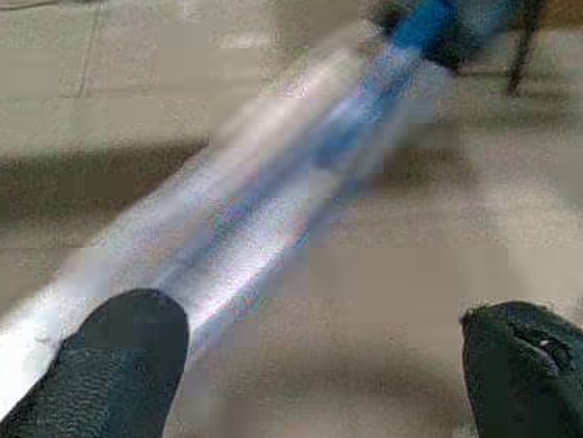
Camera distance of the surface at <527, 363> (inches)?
It's roughly 3.1 inches from the lens.
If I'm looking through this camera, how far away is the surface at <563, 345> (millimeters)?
I'd say 79 millimeters.
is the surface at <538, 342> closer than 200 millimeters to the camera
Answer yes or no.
Yes.
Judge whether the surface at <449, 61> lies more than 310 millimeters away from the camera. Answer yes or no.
No.
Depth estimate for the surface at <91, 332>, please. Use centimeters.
About 7.9 centimeters from the camera.
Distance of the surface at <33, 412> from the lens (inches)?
Estimated at 2.5 inches.
